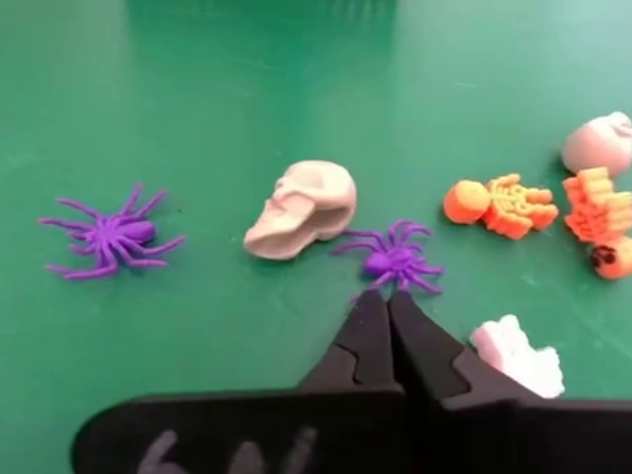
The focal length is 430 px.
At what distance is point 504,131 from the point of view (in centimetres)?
16.1

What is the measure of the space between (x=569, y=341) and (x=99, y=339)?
125 millimetres

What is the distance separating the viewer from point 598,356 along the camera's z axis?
11.4 cm

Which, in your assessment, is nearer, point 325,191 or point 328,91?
point 325,191

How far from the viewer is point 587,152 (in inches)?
5.60

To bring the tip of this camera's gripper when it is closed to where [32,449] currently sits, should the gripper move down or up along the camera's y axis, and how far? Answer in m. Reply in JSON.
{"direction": "down", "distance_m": 0.027}

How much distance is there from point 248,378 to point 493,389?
0.210 feet

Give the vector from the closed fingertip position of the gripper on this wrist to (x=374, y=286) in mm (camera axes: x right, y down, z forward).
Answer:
(-3, -5, 13)

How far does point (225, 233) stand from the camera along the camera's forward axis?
127 millimetres

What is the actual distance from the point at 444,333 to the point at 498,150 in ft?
0.334

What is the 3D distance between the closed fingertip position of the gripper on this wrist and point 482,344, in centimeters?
2.5

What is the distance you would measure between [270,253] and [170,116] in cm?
6.5

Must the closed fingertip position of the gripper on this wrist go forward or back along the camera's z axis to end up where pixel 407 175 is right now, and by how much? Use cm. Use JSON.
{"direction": "forward", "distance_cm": 3.7}

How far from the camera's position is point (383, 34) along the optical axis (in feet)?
0.607

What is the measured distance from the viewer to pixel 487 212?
0.433 feet

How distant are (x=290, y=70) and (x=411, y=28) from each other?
0.066 meters

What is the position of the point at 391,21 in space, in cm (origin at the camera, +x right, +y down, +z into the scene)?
(3.5, -9.8, 19.1)

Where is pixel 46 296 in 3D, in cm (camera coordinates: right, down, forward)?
(-6.8, 1.5, 11.4)

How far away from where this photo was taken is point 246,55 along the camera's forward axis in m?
0.167

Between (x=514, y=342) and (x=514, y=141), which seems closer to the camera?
(x=514, y=342)

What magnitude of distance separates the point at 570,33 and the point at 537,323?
16.8 cm

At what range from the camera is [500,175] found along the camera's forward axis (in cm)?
14.9

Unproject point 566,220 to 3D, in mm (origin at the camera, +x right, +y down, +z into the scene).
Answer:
(85, -6, 138)

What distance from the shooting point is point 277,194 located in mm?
115
